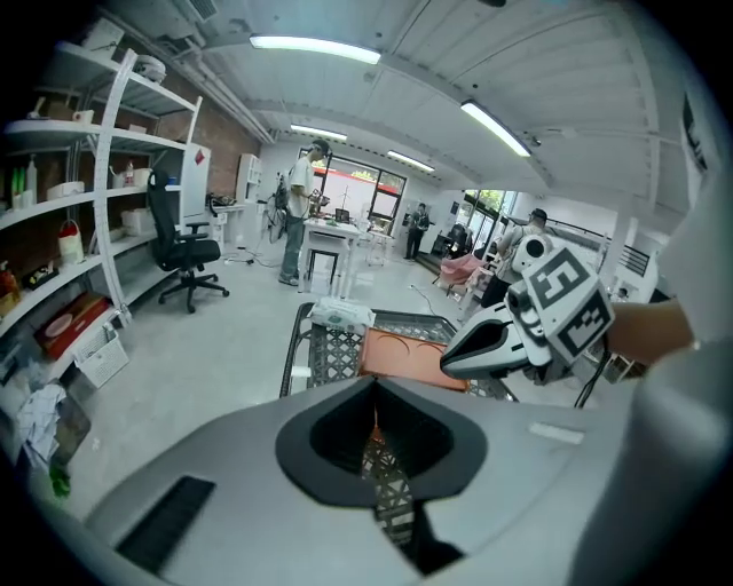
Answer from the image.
Depth ordering question: the box seen at x=407, y=350 in front of point x=448, y=334 relative to the camera? Format: JSON
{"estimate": true}
is the camera less than 19 centimeters away from the basket seen at x=325, y=355
Format: JSON
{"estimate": false}
How much distance separates the camera from point x=502, y=282 (centimeters)? Format: JSON
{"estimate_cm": 163}
What's the distance to point x=289, y=276 from the camera position (centimeters)? Format: JSON
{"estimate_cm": 203}
What depth would a depth sensor at the camera report for point x=329, y=313 (centimeters)? Format: JSON
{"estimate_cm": 49}
